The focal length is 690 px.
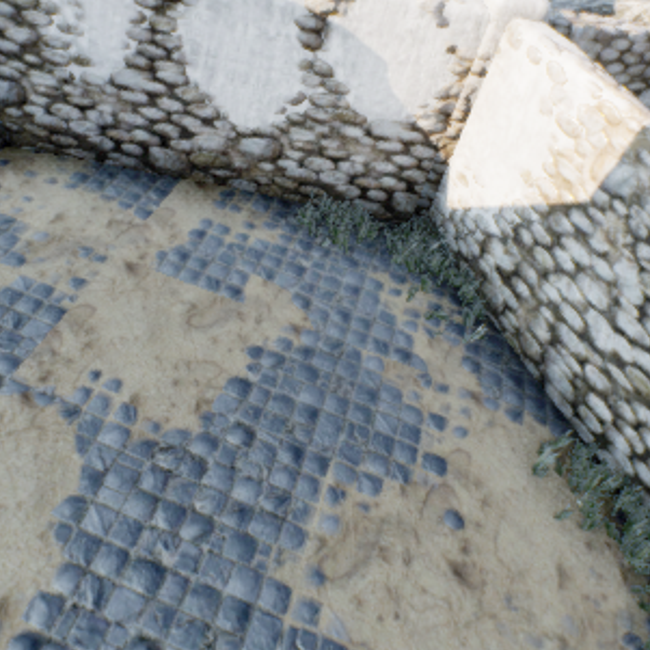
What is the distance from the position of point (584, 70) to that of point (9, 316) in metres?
6.25

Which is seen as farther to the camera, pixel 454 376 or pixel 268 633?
pixel 454 376

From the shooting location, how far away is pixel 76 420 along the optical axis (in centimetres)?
610

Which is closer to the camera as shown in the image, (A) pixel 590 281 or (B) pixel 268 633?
(B) pixel 268 633

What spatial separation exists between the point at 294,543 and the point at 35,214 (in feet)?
15.7

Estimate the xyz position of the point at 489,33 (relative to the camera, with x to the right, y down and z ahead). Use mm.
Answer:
(1855, -3358, 7680)

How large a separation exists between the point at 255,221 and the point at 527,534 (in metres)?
4.72

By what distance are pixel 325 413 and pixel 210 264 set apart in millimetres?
2323

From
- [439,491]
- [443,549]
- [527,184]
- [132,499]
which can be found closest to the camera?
[132,499]

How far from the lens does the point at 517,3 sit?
7459mm

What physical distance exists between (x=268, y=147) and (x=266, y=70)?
107 cm

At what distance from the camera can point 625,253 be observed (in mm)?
6718

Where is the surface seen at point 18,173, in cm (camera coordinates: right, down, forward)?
(-387, -192, 826)

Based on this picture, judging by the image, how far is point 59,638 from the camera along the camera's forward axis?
4.92m

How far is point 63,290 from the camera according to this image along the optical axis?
7.11m

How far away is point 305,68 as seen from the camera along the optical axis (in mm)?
7982

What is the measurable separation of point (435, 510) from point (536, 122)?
4170 millimetres

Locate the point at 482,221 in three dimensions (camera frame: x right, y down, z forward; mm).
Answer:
(1881, -1307, 8446)

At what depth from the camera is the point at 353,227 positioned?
9211mm

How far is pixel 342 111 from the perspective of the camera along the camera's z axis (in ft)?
27.5

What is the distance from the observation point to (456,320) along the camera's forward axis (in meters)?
8.38

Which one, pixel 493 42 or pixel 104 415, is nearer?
pixel 104 415

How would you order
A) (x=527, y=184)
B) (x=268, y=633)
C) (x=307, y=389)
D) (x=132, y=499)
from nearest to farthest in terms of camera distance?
(x=268, y=633), (x=132, y=499), (x=307, y=389), (x=527, y=184)
